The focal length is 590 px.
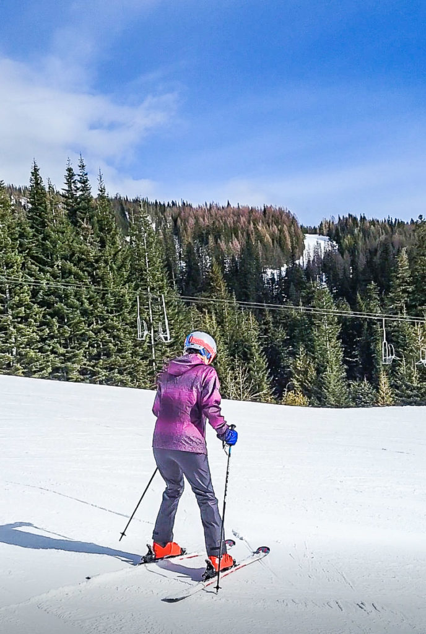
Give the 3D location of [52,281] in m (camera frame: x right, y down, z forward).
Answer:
(-11.16, -2.48, 41.25)

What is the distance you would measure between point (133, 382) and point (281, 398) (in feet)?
68.8

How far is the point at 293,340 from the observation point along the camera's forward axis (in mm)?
60188

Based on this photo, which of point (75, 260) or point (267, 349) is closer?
point (75, 260)

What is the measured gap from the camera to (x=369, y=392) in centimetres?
5353

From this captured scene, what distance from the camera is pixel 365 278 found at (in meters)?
70.1

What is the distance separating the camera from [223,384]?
52500mm

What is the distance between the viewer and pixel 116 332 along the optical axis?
44.0m

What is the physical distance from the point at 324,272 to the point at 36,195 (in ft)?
138

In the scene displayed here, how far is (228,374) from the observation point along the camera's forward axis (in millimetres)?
53312

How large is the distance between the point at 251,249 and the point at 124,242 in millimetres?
29802

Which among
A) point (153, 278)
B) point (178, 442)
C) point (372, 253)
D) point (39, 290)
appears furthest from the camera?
point (372, 253)

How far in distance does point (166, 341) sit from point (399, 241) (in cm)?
6069

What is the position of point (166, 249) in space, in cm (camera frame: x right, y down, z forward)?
(-626, -908, 7919)

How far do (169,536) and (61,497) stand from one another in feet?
9.03

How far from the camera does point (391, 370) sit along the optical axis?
2109 inches

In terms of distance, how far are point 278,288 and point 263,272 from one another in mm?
3715

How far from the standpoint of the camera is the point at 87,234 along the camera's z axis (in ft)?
160

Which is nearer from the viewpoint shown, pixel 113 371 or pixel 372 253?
pixel 113 371

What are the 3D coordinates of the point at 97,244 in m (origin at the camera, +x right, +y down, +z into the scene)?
(-9.48, -5.92, 48.56)

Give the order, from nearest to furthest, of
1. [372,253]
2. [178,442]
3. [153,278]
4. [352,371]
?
[178,442] → [153,278] → [352,371] → [372,253]

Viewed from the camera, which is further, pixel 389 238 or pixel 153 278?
pixel 389 238

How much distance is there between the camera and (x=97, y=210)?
51.1m
